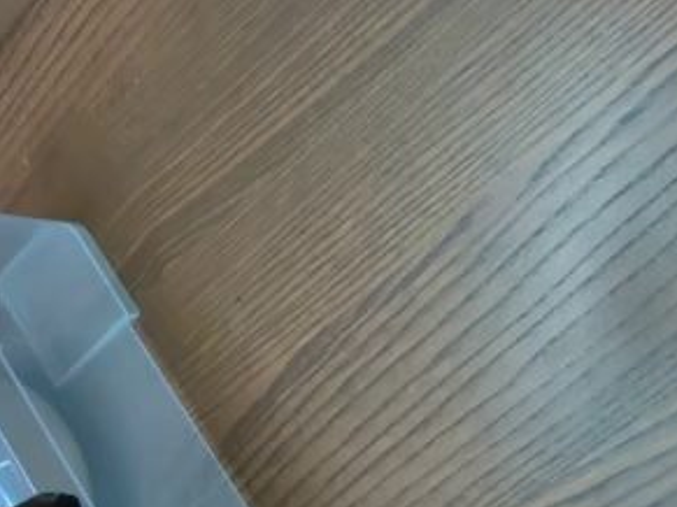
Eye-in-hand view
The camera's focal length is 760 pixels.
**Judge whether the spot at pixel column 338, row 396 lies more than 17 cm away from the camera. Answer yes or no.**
yes

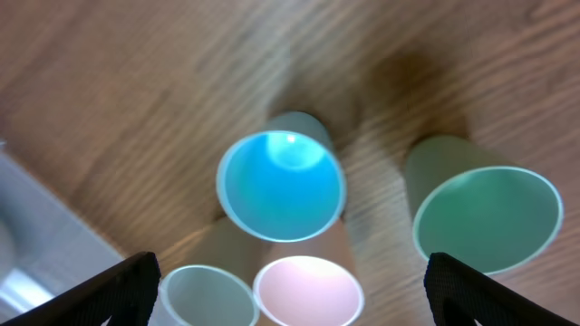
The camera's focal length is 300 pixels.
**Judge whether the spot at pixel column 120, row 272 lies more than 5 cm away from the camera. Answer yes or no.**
yes

